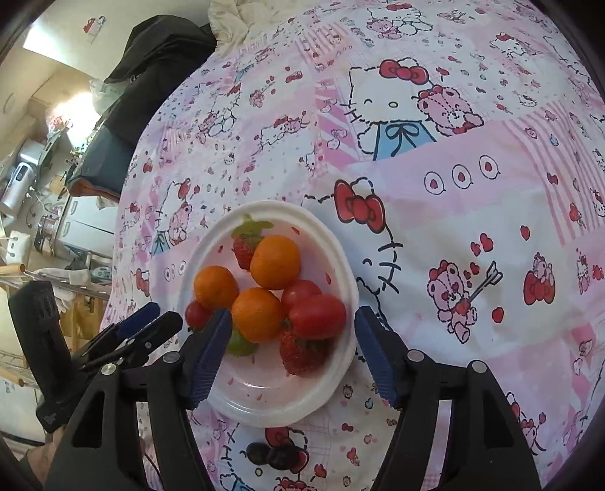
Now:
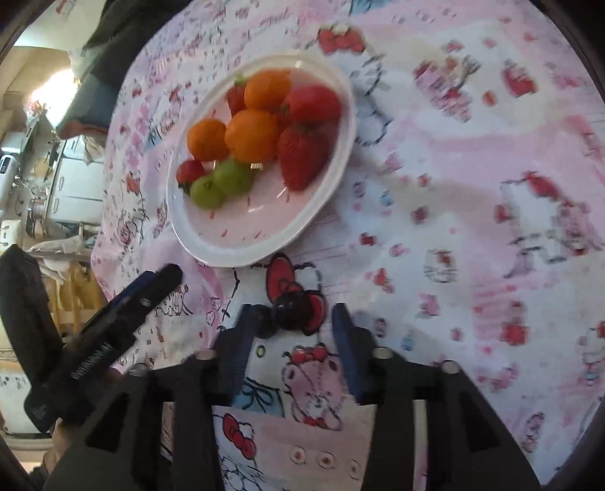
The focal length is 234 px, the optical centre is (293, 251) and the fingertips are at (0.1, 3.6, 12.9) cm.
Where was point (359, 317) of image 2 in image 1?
[331, 473]
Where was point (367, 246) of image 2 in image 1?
[346, 431]
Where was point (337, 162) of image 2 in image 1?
[332, 376]
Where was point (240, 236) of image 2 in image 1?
[245, 391]
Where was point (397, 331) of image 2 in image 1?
[357, 486]
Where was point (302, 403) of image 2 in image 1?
out of view
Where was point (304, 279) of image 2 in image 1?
[294, 438]
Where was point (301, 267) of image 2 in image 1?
[293, 431]
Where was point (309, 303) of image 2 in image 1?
[297, 456]
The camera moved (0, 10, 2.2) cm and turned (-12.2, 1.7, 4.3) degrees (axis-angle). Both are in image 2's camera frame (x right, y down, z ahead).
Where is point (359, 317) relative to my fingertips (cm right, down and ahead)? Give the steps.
In image 1: (331, 473)
Lens distortion: too large to triangulate
Estimated depth ≈ 12.6 cm
Right of the camera ≈ 3.8 cm
Down from the camera ≈ 3.8 cm
Offset = (right, down, depth) - fingertips = (3.8, 3.8, 12.6) - (0.1, 3.6, 12.9) = (3.7, 0.2, -0.3) cm
Between the fingers? maybe
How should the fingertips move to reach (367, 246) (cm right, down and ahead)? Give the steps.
In image 1: (346, 431)
Lens distortion: too large to triangulate
Estimated depth ≈ 13.0 cm
Right of the camera ≈ 4.3 cm
Down from the camera ≈ -0.3 cm
Offset = (right, down, depth) - fingertips = (4.3, -0.3, 13.0) - (0.1, 3.6, 12.9) = (4.2, -3.9, 0.1) cm
Between the fingers? no
